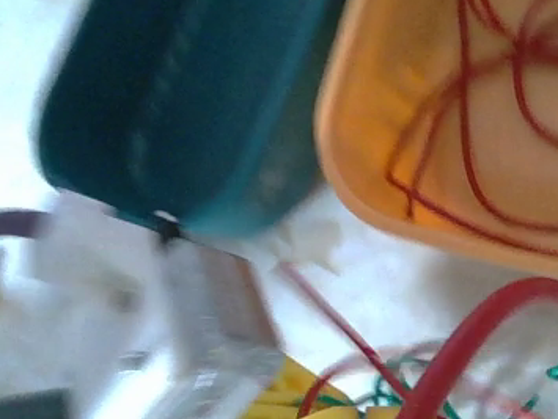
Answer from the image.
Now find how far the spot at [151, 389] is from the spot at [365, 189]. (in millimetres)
126 millimetres
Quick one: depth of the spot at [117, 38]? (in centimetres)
37.5 centimetres
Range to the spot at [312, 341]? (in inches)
11.8 inches
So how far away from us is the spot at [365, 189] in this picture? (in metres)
0.247 metres
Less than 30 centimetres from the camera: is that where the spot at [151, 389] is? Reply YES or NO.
YES
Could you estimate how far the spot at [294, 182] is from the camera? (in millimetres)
301 millimetres
